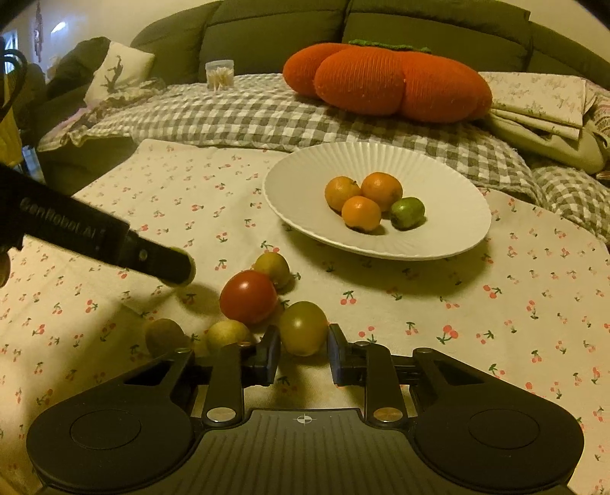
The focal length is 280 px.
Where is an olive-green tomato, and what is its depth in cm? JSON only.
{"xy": [304, 327], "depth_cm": 13.5}
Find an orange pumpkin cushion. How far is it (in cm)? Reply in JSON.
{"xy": [385, 82], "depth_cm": 30.6}
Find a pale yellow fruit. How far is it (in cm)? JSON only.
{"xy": [227, 334], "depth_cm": 15.9}
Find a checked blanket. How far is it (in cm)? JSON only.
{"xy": [228, 110], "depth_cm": 42.3}
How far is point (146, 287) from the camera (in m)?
0.21
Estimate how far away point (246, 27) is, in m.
0.76
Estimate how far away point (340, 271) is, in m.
0.22
